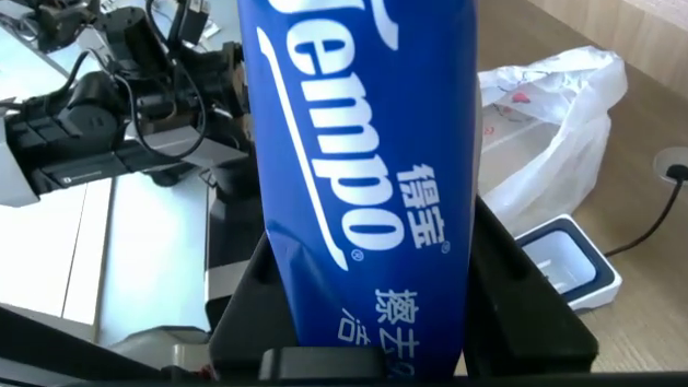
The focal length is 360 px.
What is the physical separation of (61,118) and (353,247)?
17.94 inches

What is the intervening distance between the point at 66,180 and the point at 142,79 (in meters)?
0.166

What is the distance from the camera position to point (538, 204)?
0.429m

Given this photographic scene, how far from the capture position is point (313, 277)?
69 mm

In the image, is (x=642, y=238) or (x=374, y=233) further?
(x=642, y=238)

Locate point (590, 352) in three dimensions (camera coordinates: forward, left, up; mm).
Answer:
(67, -46, -30)

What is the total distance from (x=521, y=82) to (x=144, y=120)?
515 mm

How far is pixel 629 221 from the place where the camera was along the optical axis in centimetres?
43.8

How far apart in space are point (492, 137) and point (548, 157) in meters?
0.155

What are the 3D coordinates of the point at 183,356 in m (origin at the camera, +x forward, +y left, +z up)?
(0.418, 0.188, -0.192)

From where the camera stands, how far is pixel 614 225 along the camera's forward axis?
441mm

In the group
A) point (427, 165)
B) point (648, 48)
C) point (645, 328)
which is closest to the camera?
point (427, 165)

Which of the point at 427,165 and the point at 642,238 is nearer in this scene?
the point at 427,165

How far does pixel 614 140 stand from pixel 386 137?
1.921ft

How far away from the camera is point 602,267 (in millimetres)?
362

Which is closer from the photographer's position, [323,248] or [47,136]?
[323,248]

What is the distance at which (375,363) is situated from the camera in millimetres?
63

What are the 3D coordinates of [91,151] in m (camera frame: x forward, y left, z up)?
(0.428, 0.304, 0.051)

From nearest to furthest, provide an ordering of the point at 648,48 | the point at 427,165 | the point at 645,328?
the point at 427,165 < the point at 645,328 < the point at 648,48

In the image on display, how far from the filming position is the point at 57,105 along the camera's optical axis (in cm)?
39.3

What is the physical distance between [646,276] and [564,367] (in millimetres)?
450

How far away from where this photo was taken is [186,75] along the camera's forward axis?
412 millimetres

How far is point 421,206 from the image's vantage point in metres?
0.060
